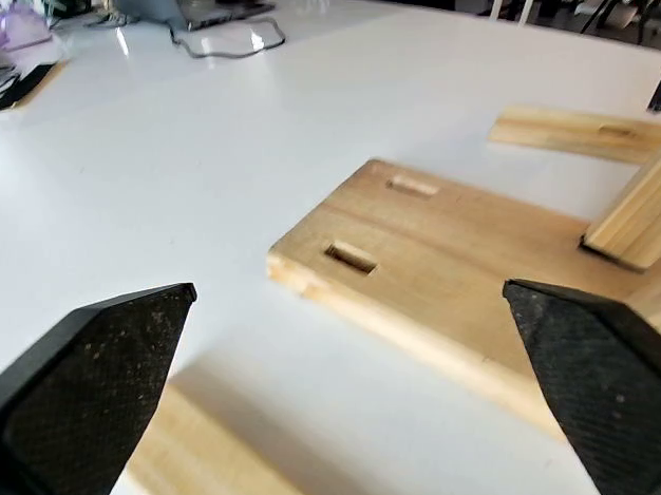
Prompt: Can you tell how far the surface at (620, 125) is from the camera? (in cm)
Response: about 29.9 cm

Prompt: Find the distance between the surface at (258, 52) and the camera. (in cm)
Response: about 58.1 cm

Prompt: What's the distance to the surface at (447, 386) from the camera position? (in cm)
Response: about 16.1 cm

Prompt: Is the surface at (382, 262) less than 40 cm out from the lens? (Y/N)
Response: Y

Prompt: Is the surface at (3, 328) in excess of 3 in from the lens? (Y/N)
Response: Y

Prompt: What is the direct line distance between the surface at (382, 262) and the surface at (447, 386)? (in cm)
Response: about 7.8 cm

